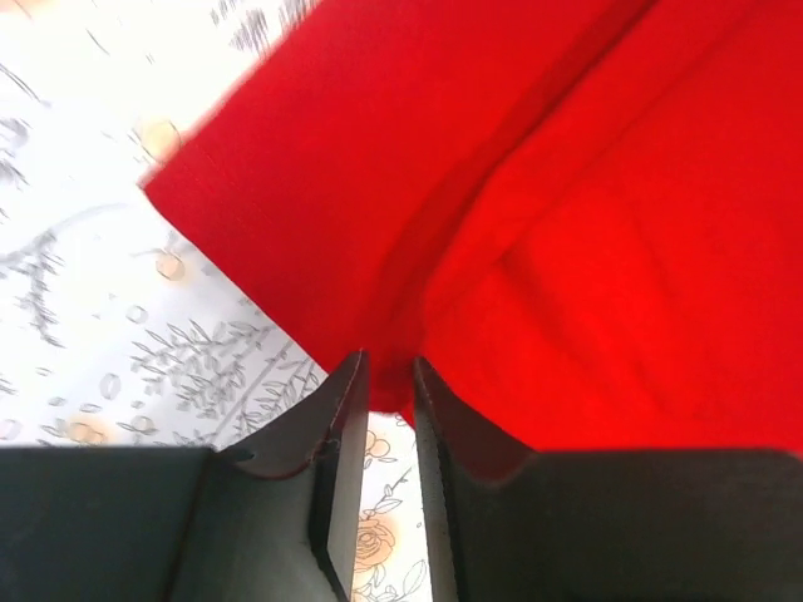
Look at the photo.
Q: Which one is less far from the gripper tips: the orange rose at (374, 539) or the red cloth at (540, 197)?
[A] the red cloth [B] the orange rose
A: [A] the red cloth
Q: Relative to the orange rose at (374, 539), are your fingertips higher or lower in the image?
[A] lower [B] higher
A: [B] higher
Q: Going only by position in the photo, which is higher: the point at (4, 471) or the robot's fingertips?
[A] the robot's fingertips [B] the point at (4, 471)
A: [A] the robot's fingertips
